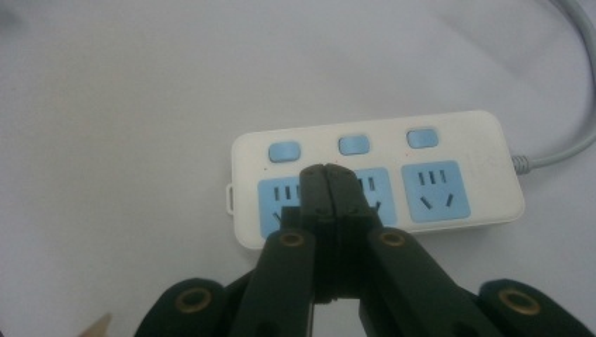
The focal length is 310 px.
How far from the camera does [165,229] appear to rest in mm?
201

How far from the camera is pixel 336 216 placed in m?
0.082

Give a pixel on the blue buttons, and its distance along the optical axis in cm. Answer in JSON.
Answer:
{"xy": [352, 145], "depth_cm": 18.4}

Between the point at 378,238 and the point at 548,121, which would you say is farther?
the point at 548,121

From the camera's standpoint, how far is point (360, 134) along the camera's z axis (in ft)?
0.613

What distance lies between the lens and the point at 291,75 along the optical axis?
0.234 m

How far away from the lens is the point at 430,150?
0.182 m

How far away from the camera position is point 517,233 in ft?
0.643

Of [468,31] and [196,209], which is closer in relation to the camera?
[196,209]

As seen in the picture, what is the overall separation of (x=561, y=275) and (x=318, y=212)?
19.7cm

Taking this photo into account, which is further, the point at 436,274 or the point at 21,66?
the point at 21,66

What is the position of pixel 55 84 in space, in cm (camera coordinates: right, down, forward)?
(-18.7, -6.4, 23.4)

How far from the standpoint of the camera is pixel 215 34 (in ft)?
0.806

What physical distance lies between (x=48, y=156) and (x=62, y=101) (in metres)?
0.044

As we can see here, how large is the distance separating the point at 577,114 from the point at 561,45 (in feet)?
0.195

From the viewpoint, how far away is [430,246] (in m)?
0.194

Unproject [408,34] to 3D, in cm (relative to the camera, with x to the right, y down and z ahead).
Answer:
(8.9, -10.7, 24.3)

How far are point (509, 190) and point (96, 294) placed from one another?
257 mm
